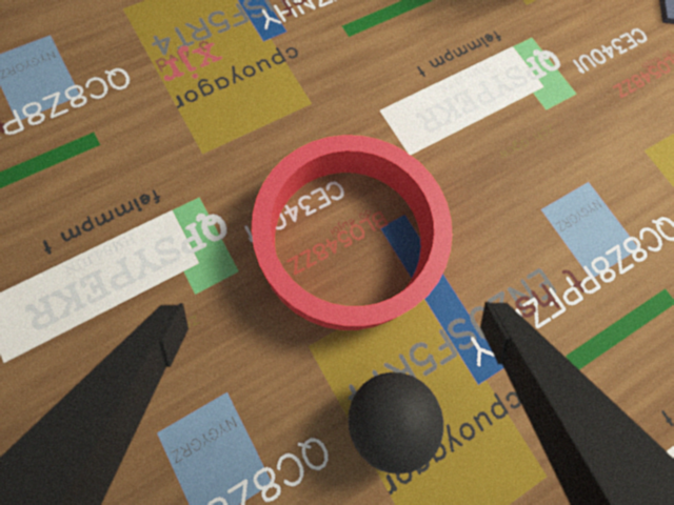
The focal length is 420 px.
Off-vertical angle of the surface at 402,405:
67 deg
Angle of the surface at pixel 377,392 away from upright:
39 deg
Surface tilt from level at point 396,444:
21 deg
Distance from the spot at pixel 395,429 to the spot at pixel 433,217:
9.5 centimeters
